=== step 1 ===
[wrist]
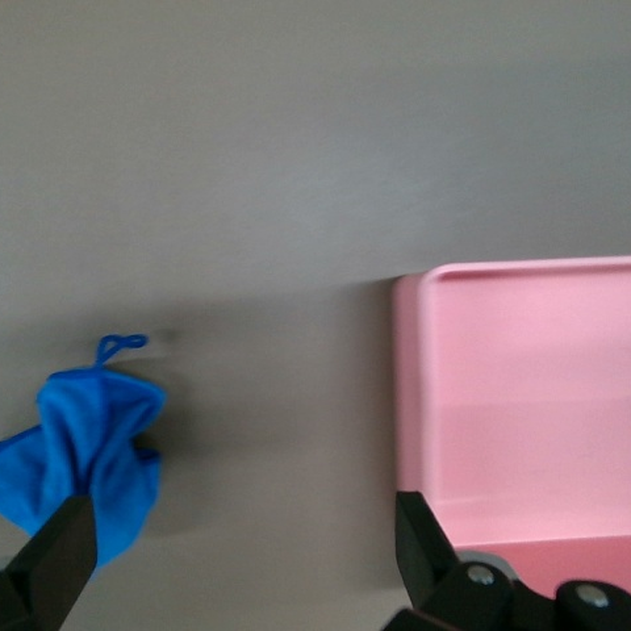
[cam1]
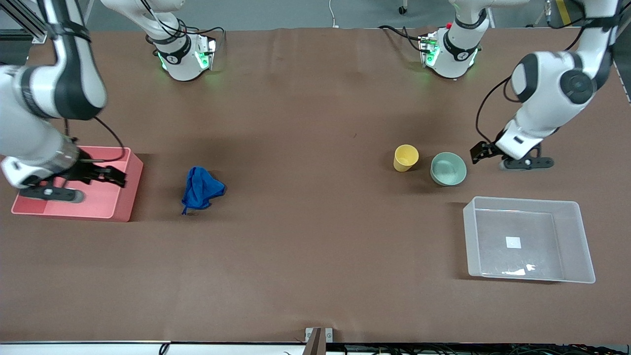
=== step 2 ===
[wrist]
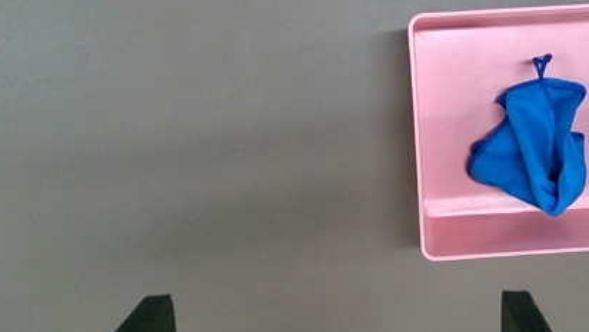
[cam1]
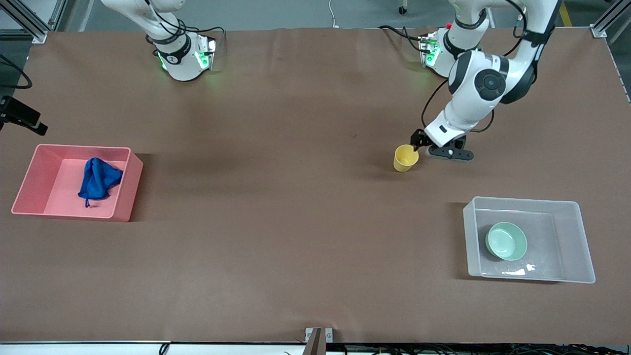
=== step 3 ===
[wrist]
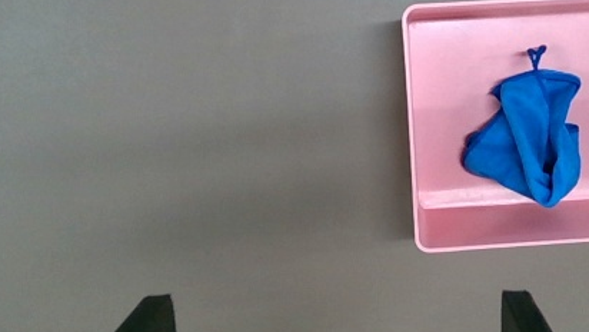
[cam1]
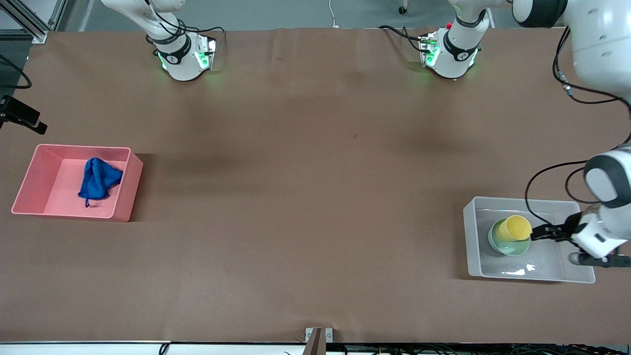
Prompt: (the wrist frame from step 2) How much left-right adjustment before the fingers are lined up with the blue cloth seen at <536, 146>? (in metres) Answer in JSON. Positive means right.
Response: {"right_m": 0.182}

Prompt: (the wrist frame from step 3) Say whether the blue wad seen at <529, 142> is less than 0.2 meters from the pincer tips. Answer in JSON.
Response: {"result": false}

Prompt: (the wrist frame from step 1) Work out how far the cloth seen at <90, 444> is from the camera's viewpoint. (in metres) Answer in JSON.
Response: {"result_m": 0.336}

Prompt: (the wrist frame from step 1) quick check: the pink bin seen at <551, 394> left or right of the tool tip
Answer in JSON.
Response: {"result": "right"}

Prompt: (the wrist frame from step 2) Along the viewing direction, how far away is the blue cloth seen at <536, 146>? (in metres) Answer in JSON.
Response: {"result_m": 0.572}

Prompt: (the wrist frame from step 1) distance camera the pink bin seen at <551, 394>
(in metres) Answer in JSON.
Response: {"result_m": 0.388}

